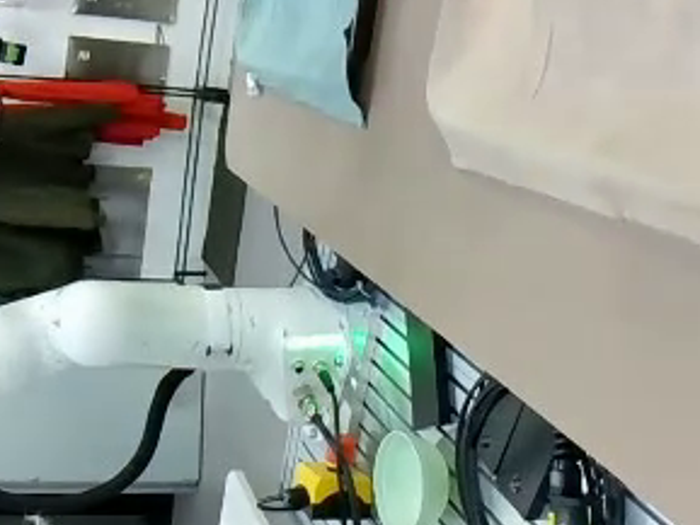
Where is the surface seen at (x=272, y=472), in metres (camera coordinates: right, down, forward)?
(-0.321, 0.884, 3.608)

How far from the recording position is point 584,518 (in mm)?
649

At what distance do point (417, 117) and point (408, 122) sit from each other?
0.019m

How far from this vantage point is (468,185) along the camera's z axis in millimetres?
627

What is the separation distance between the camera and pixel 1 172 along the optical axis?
3957 mm

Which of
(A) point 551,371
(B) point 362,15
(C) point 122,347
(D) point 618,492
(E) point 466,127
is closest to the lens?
(A) point 551,371

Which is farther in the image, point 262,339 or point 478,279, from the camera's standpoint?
point 262,339

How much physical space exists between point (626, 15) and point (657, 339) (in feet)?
0.581

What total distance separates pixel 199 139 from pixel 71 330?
358.7 centimetres

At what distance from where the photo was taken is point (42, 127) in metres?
3.936

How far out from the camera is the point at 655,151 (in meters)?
0.428

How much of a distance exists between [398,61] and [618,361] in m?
0.367

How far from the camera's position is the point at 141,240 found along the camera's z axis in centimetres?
456.7

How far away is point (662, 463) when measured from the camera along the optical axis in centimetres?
42.9

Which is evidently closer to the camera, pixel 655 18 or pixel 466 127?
pixel 655 18

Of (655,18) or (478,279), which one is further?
(478,279)

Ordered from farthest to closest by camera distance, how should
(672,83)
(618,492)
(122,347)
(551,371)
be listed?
(122,347), (618,492), (551,371), (672,83)

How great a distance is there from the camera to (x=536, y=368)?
53.9 cm

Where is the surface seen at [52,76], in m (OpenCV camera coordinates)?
(-1.409, -0.903, 3.970)

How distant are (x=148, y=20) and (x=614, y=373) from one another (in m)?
3.985

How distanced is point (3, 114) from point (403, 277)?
11.713ft

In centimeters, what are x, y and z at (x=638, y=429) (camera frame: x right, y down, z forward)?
(15.5, 8.8, 44.8)

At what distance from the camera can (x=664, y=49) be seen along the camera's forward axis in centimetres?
42.9
